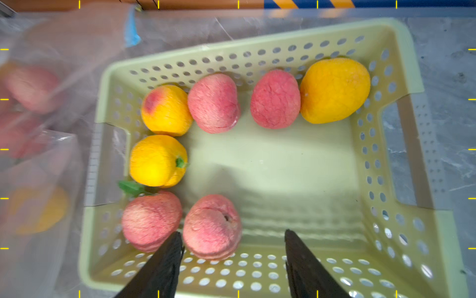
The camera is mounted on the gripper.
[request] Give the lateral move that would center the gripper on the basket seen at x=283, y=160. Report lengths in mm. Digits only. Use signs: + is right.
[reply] 62
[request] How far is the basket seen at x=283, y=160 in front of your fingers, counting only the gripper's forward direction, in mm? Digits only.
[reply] 119
